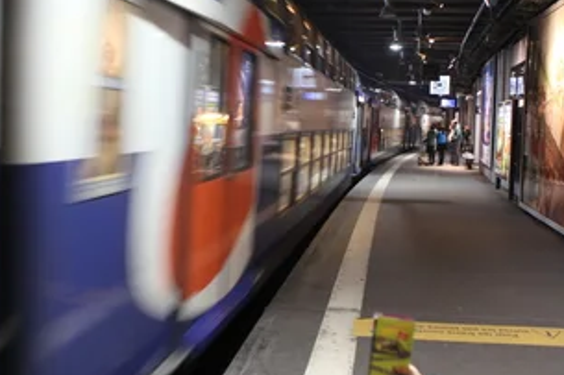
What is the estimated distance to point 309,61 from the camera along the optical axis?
1016 cm

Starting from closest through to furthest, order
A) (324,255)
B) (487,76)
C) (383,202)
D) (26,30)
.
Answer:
(26,30) < (324,255) < (383,202) < (487,76)

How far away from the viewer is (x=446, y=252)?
34.5 ft

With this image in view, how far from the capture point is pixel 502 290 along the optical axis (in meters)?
8.31

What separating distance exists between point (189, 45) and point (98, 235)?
160cm

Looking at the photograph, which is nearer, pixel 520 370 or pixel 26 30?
pixel 26 30

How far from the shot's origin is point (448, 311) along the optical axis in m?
7.36

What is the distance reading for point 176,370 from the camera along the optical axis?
4.74 meters

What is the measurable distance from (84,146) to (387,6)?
1245cm

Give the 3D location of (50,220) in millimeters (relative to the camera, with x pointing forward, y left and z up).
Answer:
(2780, 782, -113)

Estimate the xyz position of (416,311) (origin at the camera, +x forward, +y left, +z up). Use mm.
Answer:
(7348, -1179, -1084)

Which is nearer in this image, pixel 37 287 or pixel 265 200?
pixel 37 287

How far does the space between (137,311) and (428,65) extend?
3545cm

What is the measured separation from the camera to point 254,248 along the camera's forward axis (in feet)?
22.5

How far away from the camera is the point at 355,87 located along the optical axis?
720 inches

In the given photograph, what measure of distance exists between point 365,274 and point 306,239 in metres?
2.99

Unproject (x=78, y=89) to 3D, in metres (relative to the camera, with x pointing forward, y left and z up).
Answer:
(2.95, 0.73, 0.35)

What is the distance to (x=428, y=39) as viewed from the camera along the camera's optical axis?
24.5 m

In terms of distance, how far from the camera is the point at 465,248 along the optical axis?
1091cm

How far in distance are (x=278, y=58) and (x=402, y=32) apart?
16.4m

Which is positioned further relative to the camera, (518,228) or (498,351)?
(518,228)

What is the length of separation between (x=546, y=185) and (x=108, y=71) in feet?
38.2

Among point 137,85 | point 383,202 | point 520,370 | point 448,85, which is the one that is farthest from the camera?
point 448,85
